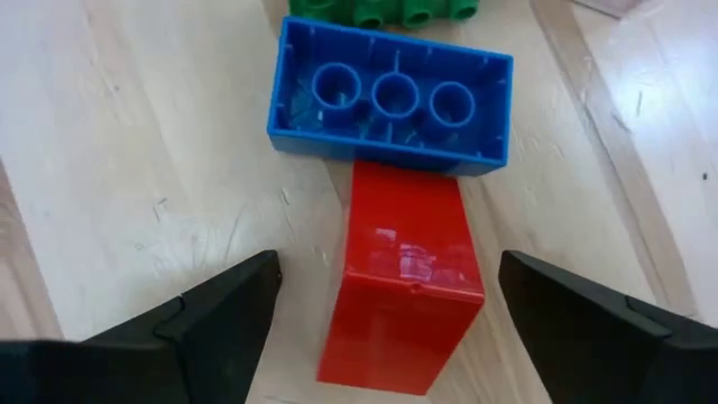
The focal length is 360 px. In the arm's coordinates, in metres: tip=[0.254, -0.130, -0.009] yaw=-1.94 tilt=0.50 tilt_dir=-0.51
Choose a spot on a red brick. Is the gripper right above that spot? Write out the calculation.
Red brick: pixel (405, 285)
Where the gripper would land: (395, 268)
Gap right in the picture ≈ -0.003 m
Gap up in the picture ≈ -0.002 m
Picture right, in the arm's axes = (cos(yaw), sin(yaw)) = (cos(-1.94), sin(-1.94)) = (-0.361, -0.933)
Picture up, in the arm's axes = (-sin(yaw), cos(yaw)) = (0.933, -0.361)
Move = gap right × picture right + gap up × picture up = -0.003 × (-0.361, -0.933) + (-0.002) × (0.933, -0.361) = (-0.001, 0.004) m
New position = tip + move = (0.254, -0.130) + (-0.001, 0.004) = (0.253, -0.126) m
Length of the move = √((-0.001)² + 0.004²) = 0.004 m
Lined up (within 0.02 m)? 0.004 < 0.02, so yes
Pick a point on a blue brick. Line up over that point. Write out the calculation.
Blue brick: pixel (386, 107)
Where the gripper would land: (395, 268)
Gap right in the picture ≈ -0.004 m
Gap up in the picture ≈ 0.044 m
Picture right, in the arm's axes = (cos(yaw), sin(yaw)) = (cos(-1.94), sin(-1.94)) = (-0.361, -0.933)
Picture up, in the arm's axes = (-sin(yaw), cos(yaw)) = (0.933, -0.361)
Move = gap right × picture right + gap up × picture up = -0.004 × (-0.361, -0.933) + 0.044 × (0.933, -0.361) = (0.042, -0.012) m
New position = tip + move = (0.254, -0.130) + (0.042, -0.012) = (0.296, -0.142) m
Length of the move = √(0.042² + (-0.012)²) = 0.044 m
Lined up before moving (within 0.02 m)? 0.044 ≥ 0.02, so no
